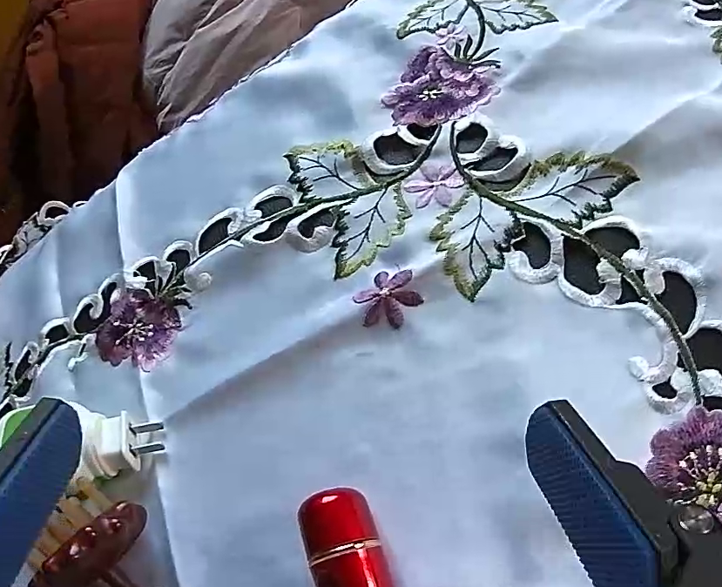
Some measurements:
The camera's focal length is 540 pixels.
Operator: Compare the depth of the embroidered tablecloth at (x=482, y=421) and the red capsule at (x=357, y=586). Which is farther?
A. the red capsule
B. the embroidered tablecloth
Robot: B
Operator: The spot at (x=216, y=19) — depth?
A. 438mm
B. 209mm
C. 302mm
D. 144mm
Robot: A
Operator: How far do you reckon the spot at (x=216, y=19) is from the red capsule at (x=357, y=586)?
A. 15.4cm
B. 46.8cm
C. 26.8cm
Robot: B
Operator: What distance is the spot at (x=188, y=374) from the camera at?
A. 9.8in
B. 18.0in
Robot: A
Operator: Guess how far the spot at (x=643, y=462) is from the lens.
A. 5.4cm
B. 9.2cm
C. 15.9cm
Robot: C
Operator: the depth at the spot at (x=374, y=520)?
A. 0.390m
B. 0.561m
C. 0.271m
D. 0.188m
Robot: D
